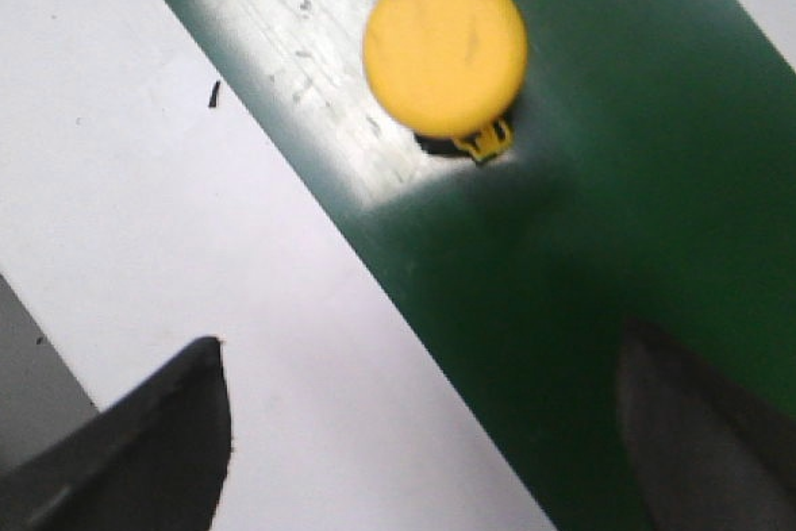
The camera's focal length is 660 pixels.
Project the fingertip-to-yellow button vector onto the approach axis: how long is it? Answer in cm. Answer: Still 6.2cm.
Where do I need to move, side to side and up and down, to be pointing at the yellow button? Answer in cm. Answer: You'd go 0.3cm to the right and 5.2cm up.
